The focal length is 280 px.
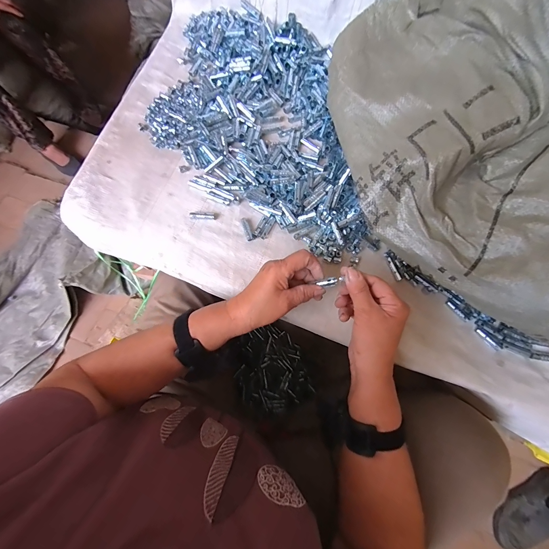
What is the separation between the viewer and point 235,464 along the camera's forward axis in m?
0.322

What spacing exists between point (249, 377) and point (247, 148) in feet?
1.679

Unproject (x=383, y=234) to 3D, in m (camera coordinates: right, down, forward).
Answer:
(0.164, -0.060, 0.420)

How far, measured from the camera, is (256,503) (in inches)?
11.23

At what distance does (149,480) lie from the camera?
25.4 centimetres

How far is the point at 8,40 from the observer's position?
2.904 ft

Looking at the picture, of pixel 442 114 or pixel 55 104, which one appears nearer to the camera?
pixel 442 114

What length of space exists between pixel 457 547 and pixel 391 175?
3.729 ft

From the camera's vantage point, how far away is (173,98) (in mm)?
525

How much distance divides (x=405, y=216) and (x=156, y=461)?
425 millimetres

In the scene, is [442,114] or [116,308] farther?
[116,308]

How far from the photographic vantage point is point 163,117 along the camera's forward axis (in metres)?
0.516

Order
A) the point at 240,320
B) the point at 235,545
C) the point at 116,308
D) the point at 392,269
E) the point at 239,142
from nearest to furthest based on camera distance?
the point at 235,545 < the point at 240,320 < the point at 392,269 < the point at 239,142 < the point at 116,308

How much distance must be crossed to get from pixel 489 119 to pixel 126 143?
557 mm

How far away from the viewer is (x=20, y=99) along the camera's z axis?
108.8 cm

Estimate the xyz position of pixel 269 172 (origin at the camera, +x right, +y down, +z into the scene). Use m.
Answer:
(-0.008, -0.176, 0.480)

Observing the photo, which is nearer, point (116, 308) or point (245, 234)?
point (245, 234)

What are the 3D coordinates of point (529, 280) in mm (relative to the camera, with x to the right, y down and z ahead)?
(294, 7, 320)

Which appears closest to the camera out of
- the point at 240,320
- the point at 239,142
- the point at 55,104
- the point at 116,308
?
the point at 240,320

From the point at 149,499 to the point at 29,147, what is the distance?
132.0 cm

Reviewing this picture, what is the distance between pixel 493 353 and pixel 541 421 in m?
0.112

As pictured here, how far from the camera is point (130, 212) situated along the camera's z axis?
0.473 meters

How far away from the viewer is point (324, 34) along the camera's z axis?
515 mm
